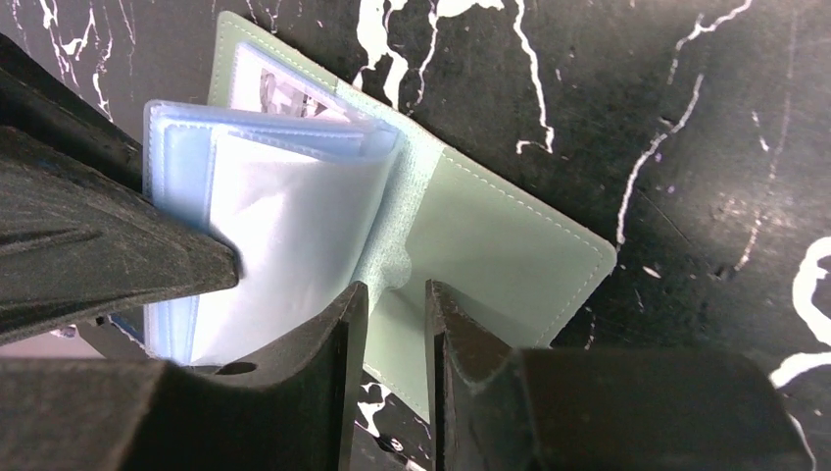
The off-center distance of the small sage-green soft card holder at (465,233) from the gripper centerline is 24 mm right.
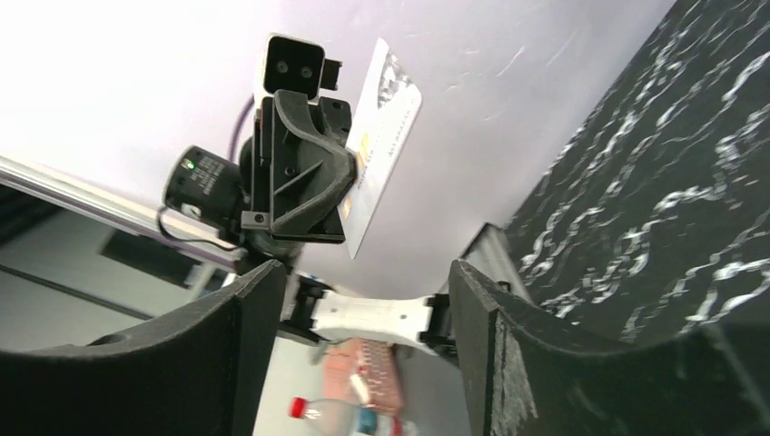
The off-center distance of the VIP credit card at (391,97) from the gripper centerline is 11 mm right.
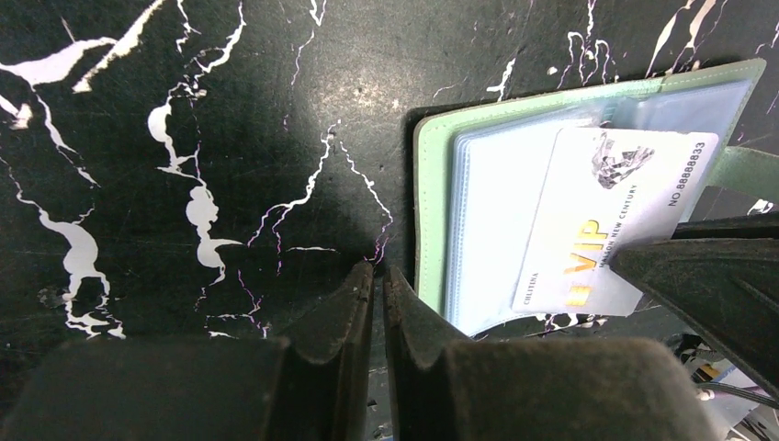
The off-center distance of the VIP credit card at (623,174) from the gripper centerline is 86 mm right.
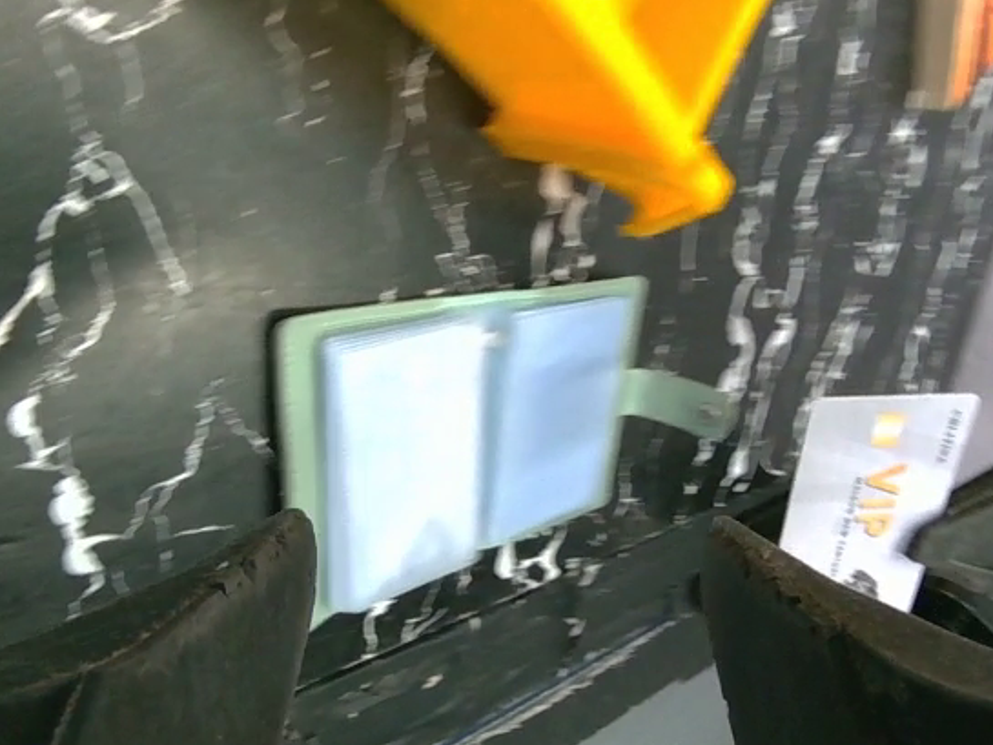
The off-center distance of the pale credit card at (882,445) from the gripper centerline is 112 mm right.
